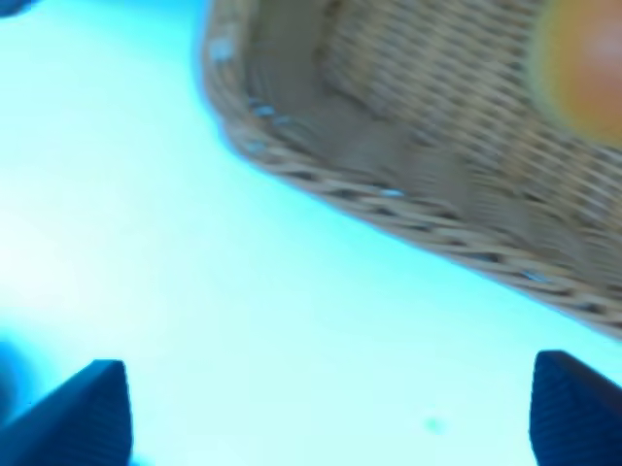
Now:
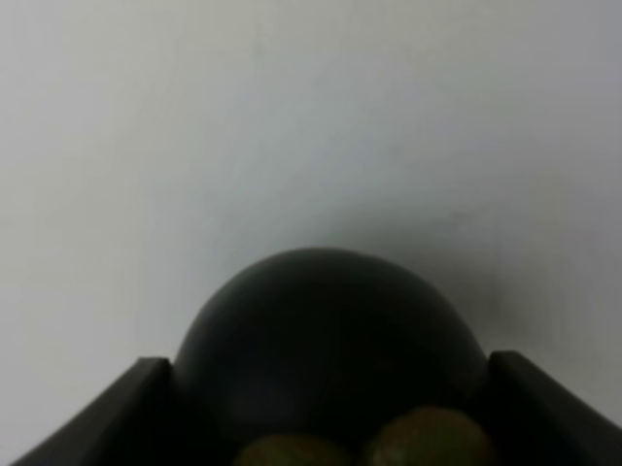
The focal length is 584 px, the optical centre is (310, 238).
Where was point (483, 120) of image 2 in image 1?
out of view
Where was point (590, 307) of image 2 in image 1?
[49, 341]
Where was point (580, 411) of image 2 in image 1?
on the gripper
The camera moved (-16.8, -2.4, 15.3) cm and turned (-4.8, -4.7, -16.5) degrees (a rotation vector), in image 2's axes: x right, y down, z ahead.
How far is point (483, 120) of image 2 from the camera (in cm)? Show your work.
Match in image 1: out of view, so can't triangulate
Depth: about 13.1 cm
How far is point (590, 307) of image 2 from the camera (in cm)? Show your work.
Match in image 1: (49, 341)
Lens distortion: small
Without the rotation = (49, 341) rotated by (4.8, 4.7, 16.5) degrees = (95, 221)
Parallax in x = 95 - 590 = -495 px
Pixels from centre = 95 - 310 = -215 px
Depth = (focal length * move right - pixels from centre * move ahead) / parallax = (584 * (-16.8) - (-215) * 15.3) / (-495) = (-9811.2 - (-3289.5)) / (-495) = -6521.7 / (-495) = 13.2 cm
